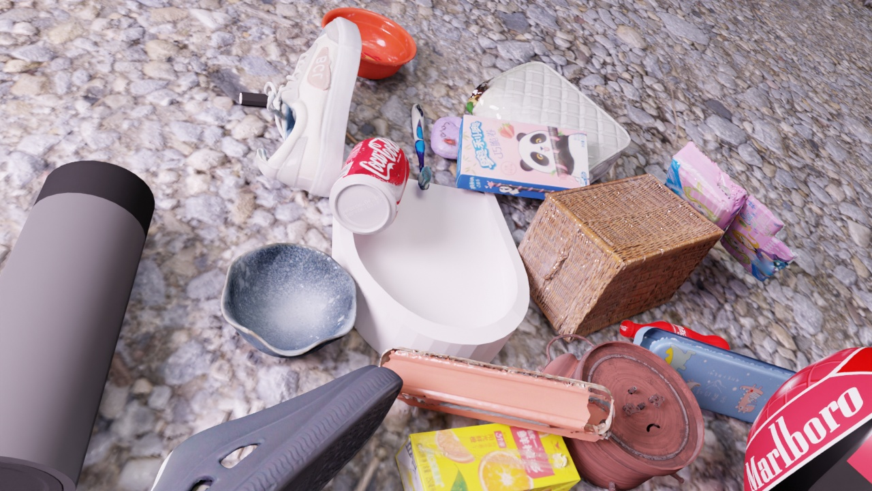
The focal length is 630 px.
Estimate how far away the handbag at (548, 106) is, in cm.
83.9
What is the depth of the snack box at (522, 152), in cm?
73.8
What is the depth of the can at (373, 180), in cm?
60.7
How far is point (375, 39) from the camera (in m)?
0.82
